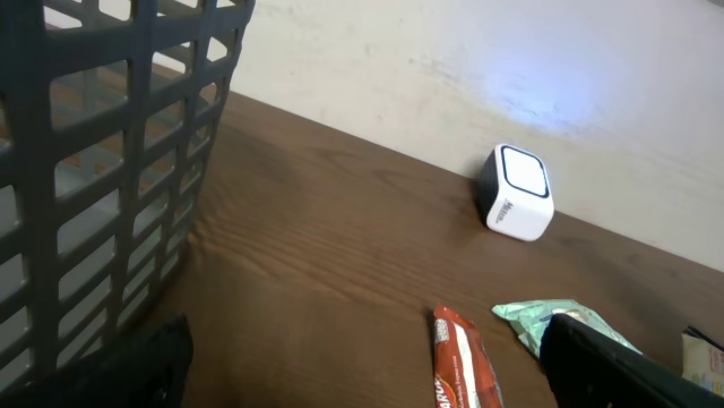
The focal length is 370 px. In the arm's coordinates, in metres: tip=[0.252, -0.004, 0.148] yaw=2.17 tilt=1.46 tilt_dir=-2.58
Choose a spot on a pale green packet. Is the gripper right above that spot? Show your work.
Pale green packet: at (528, 315)
Spot straight below the gripper: below the image
Offset right in the image ≈ 0.224 m
Offset up in the image ≈ 0.182 m
Image right, in the arm's axes = (cos(yaw), sin(yaw)) = (cos(2.17), sin(2.17)) = (-0.564, 0.826)
Image up, in the arm's axes = (-sin(yaw), cos(yaw)) = (-0.826, -0.564)
Move = offset right × image right + offset up × image up = 0.224 × (-0.564, 0.826) + 0.182 × (-0.826, -0.564) = (-0.277, 0.082) m
Goal = tip + move = (0.252, -0.004) + (-0.277, 0.082) = (-0.025, 0.078) m
Distance to move = √((-0.277)² + 0.082²) = 0.289 m
Lined up (within 0.02 m)? 0.289 ≥ 0.02, so no
